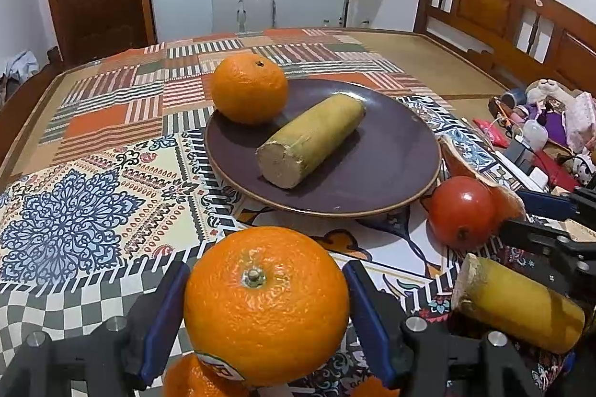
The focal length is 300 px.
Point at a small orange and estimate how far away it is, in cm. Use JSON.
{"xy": [249, 88], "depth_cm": 21.7}
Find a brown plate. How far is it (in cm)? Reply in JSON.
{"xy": [385, 165], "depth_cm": 22.0}
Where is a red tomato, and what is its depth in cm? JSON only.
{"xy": [462, 213], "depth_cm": 15.2}
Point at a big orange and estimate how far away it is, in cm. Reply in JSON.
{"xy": [265, 295], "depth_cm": 8.6}
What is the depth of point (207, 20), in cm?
177.1
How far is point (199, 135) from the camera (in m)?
0.27
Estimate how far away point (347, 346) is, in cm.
13.2
